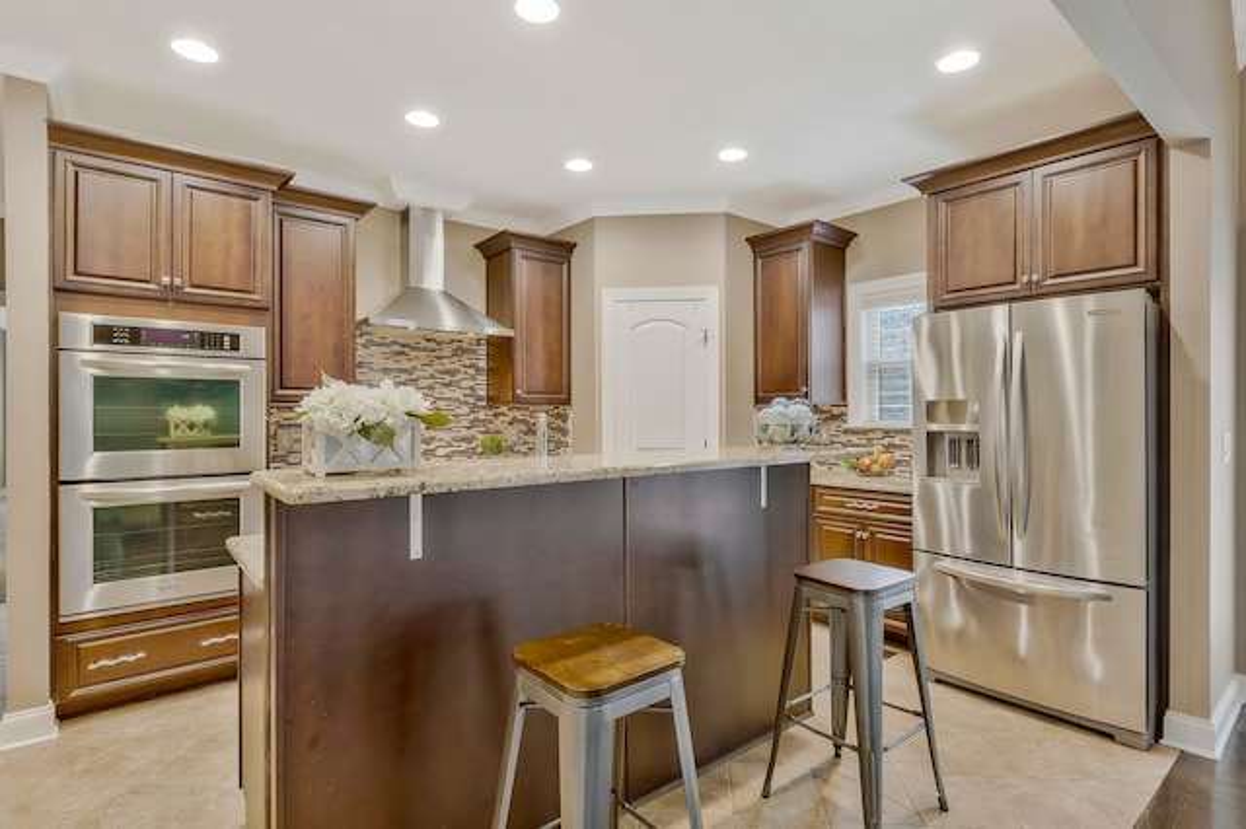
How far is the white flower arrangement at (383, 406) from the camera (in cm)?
163.3
